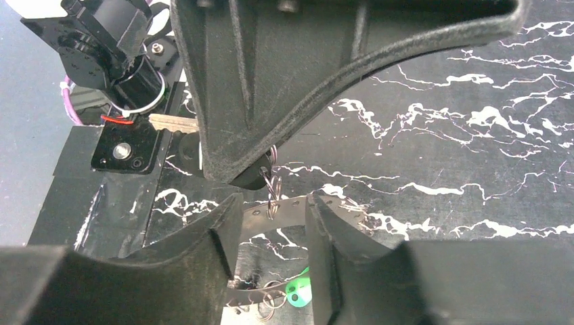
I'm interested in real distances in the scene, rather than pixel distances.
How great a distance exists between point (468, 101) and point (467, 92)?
0.041 ft

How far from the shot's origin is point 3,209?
1.028 feet

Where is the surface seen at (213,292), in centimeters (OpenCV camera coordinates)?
(-2.2, 3.8, 8.7)

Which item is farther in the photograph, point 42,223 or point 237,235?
point 42,223

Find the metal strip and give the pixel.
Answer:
(298, 203)

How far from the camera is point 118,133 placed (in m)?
0.340

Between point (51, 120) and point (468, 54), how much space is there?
520 millimetres

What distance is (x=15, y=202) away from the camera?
1.037 ft

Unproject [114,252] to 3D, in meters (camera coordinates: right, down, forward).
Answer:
(-0.173, 0.087, 0.291)

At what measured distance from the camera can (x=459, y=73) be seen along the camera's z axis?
348 mm

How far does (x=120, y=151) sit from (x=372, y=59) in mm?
324

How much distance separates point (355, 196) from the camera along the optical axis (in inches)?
11.66

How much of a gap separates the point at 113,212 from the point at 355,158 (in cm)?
26.2

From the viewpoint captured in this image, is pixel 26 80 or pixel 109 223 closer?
pixel 109 223

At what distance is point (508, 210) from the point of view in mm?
281

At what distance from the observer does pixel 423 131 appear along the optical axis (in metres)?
0.320

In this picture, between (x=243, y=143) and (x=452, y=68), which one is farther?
(x=452, y=68)

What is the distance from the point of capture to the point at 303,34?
93 mm
